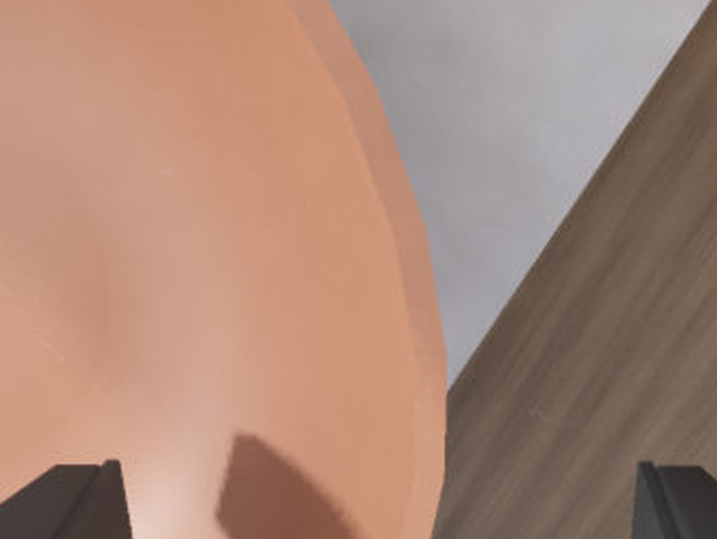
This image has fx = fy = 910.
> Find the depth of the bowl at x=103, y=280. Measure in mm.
129 mm
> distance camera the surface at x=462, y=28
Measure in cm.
11.7 cm
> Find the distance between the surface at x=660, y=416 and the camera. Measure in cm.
13.3 cm
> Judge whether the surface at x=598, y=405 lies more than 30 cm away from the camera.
no
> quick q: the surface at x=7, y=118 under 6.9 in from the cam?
yes
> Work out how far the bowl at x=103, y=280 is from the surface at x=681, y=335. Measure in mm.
82 mm
